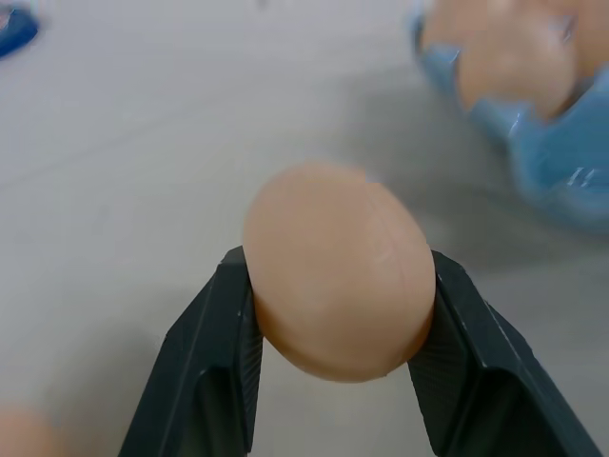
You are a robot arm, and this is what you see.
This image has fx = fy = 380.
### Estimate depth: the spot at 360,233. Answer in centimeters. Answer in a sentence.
The spot at 360,233 sits 7.0 cm from the camera.

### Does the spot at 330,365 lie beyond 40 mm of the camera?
Yep.

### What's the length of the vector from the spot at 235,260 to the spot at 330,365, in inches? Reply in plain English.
Straight-line distance, the spot at 235,260 to the spot at 330,365: 1.1 in.

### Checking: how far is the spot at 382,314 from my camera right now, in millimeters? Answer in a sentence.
From the viewpoint of this photo, the spot at 382,314 is 65 mm away.

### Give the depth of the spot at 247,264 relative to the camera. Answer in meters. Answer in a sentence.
The spot at 247,264 is at a depth of 0.077 m.

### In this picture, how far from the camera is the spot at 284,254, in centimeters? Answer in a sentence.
From the lens, the spot at 284,254 is about 7.1 cm away.

